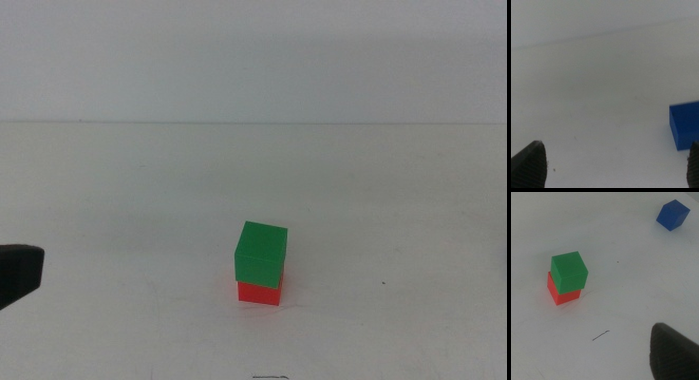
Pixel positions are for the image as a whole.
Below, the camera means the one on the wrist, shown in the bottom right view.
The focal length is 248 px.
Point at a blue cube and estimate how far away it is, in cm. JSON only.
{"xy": [673, 214], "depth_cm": 63.1}
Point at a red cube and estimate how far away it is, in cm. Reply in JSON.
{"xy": [566, 297], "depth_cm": 48.7}
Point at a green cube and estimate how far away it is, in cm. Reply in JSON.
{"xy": [569, 270], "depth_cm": 42.5}
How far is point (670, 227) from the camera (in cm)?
65.7
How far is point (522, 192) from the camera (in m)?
0.73
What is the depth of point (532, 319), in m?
0.47
